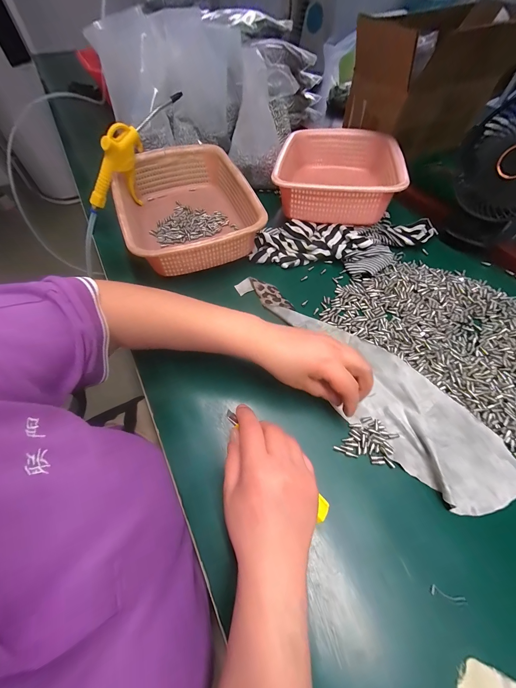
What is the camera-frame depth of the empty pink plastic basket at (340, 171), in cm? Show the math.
Edge pixels: (271, 178), (409, 178)
Physical size parallel to the image plane ~ 27.0 cm
Apparent size = 409 - 271 = 138 px
Focal length ~ 260 px
Depth = focal length * physical size / apparent size = 260 * 27.0 / 138 = 50.9 cm
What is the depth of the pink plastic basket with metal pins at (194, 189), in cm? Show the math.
Edge pixels: (115, 210), (265, 210)
Physical size parallel to the image plane ~ 27.3 cm
Apparent size = 265 - 115 = 150 px
Depth = focal length * physical size / apparent size = 260 * 27.3 / 150 = 47.3 cm
